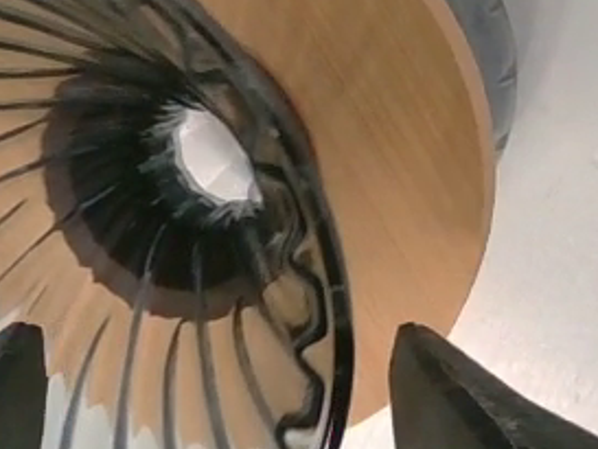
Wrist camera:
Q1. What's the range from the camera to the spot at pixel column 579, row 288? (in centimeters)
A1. 27.3 centimetres

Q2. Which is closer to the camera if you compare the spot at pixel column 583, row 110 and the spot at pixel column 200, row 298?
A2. the spot at pixel column 200, row 298

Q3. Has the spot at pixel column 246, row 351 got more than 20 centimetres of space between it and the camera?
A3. no

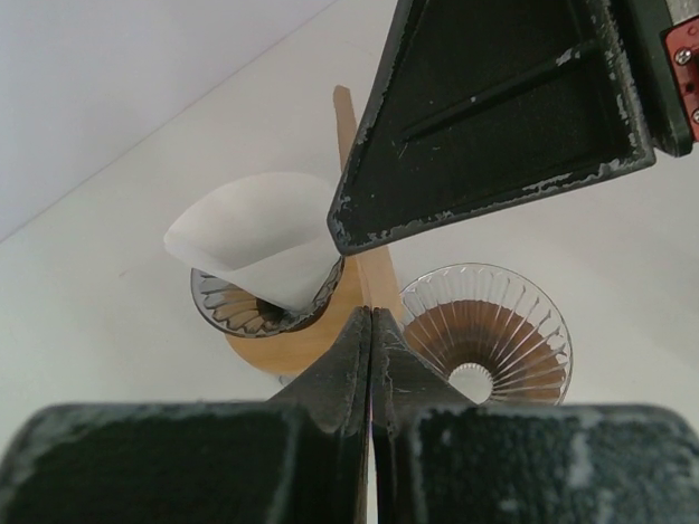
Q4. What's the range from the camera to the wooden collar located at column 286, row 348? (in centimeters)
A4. 35.4 centimetres

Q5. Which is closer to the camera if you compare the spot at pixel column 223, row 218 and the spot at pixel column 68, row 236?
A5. the spot at pixel column 223, row 218

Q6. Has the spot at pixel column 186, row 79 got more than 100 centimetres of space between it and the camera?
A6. no

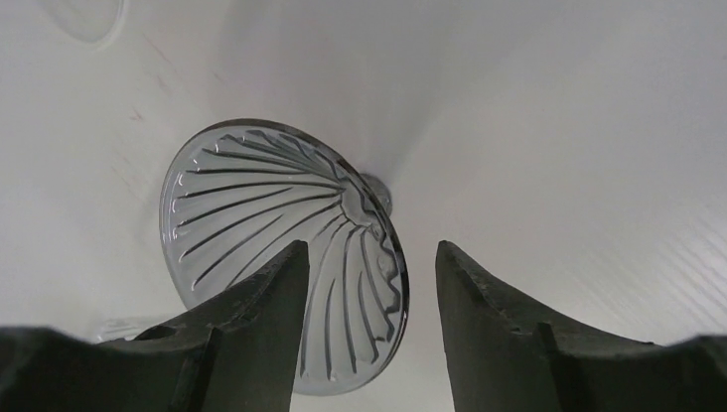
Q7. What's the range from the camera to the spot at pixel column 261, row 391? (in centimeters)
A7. 8.6 centimetres

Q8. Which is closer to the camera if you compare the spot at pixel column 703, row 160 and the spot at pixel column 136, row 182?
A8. the spot at pixel column 703, row 160

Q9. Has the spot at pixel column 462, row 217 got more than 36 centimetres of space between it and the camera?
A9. no

